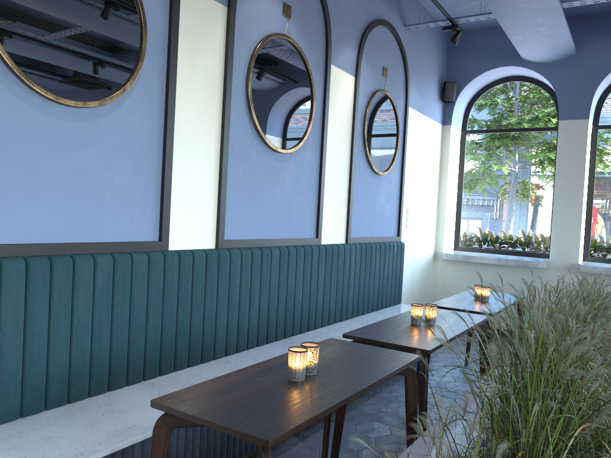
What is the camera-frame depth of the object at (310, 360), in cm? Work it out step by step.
Edge pixels: (309, 341), (314, 375)
Actual span across the view ≈ 13.7 cm
Apparent span = √((314 - 309)² + (375 - 341)²) = 34 px
Focal length ≈ 530 px
Distance from the camera = focal length · actual span / apparent span = 530 · 13.7 / 34 = 213.6 cm
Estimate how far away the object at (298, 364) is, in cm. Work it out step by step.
Edge pixels: (297, 346), (297, 381)
Actual span across the view ≈ 13.7 cm
Apparent span = 381 - 346 = 35 px
Distance from the camera = focal length · actual span / apparent span = 530 · 13.7 / 35 = 207.5 cm
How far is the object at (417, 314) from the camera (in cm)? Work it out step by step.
Edge pixels: (417, 303), (415, 324)
Actual span across the view ≈ 13.0 cm
Apparent span = √((417 - 415)² + (324 - 303)²) = 21 px
Distance from the camera = focal length · actual span / apparent span = 530 · 13.0 / 21 = 328.1 cm
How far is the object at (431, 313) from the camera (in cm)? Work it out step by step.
Edge pixels: (431, 303), (429, 324)
Actual span across the view ≈ 13.1 cm
Apparent span = √((431 - 429)² + (324 - 303)²) = 21 px
Distance from the camera = focal length · actual span / apparent span = 530 · 13.1 / 21 = 330.6 cm
